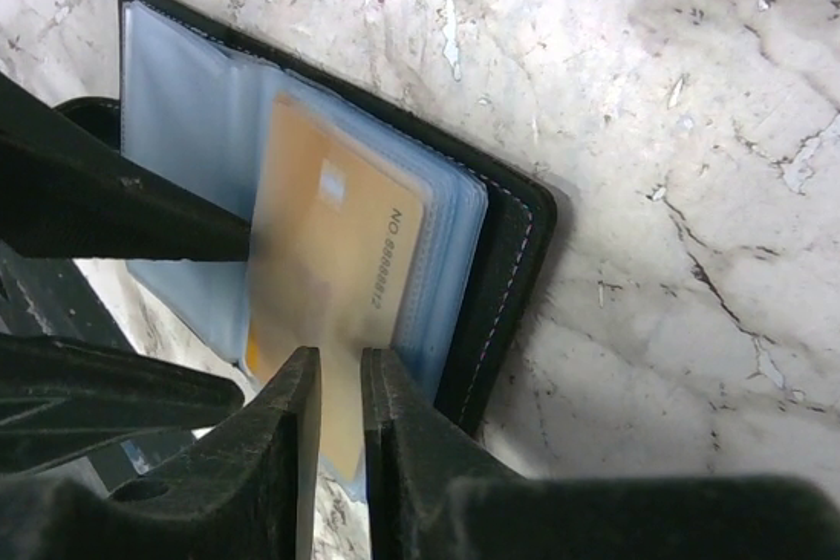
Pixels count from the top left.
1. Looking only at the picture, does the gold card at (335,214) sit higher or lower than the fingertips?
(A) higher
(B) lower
A
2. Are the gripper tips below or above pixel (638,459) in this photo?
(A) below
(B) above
B
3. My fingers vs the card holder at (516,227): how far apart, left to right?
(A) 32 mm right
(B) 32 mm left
A
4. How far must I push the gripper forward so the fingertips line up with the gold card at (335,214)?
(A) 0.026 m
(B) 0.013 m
A
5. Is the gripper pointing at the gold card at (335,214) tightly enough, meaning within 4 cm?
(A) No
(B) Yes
B
